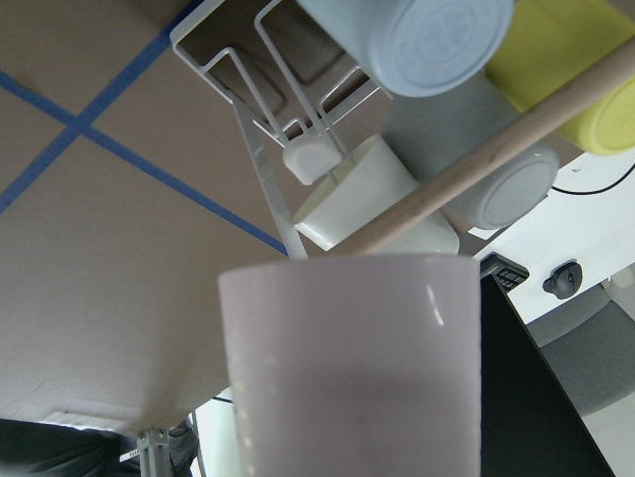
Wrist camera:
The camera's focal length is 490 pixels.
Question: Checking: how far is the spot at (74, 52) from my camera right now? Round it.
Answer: 29 cm

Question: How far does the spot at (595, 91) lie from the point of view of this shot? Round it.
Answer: 20 cm

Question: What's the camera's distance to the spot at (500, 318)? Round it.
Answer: 58 cm

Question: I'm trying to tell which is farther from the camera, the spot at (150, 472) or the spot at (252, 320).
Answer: The spot at (150, 472)

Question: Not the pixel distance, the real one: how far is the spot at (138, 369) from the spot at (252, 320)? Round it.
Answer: 53 cm

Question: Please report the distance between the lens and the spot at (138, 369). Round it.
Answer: 59 cm

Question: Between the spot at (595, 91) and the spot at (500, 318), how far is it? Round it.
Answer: 43 cm

